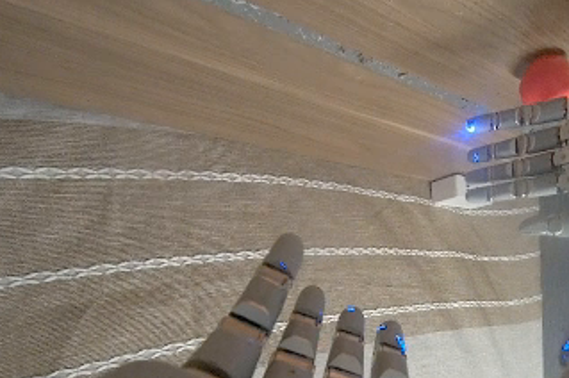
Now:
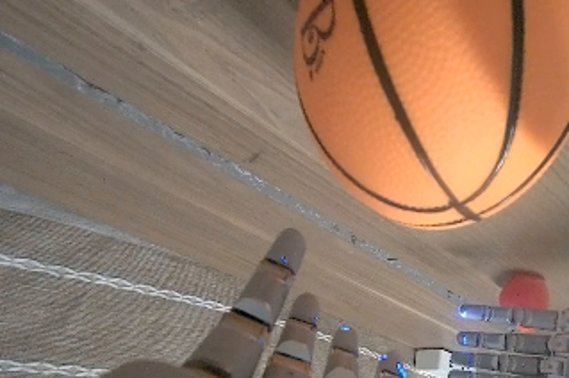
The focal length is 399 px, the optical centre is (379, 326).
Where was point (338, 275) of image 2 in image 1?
[347, 110]
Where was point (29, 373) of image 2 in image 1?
[95, 276]
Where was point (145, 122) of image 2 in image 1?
out of view
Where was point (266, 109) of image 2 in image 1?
out of view
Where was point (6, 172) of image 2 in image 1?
out of view
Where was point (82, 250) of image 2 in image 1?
[92, 147]
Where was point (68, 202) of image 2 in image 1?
[60, 95]
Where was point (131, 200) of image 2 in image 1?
[123, 74]
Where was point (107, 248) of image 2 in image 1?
[113, 139]
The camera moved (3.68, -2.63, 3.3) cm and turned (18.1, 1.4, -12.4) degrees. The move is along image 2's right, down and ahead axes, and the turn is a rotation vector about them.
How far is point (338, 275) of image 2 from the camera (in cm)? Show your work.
Same point in image 1: (347, 110)
Lens distortion: small, but non-square pixels can throw off triangulation
Depth ≈ 50.4 cm
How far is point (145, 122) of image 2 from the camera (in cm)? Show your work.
Same point in image 1: out of view, so can't triangulate
Depth ≈ 29.6 cm
